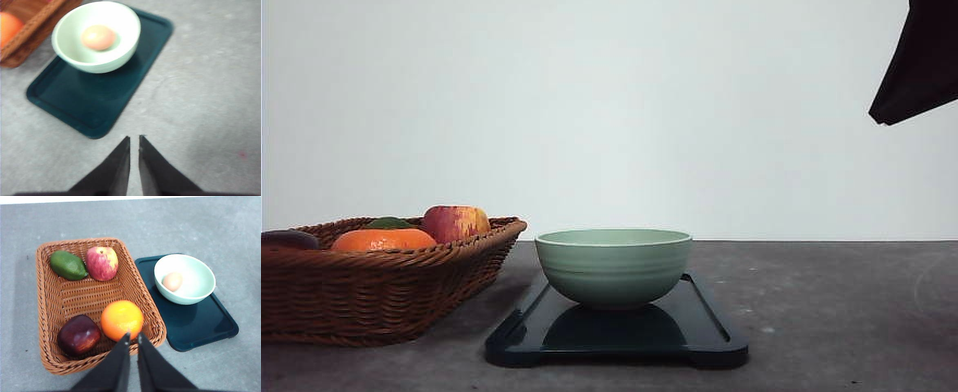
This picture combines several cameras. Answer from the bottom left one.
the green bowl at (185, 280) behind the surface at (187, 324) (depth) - 7 cm
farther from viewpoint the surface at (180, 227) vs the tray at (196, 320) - the surface at (180, 227)
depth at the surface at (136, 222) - 63 cm
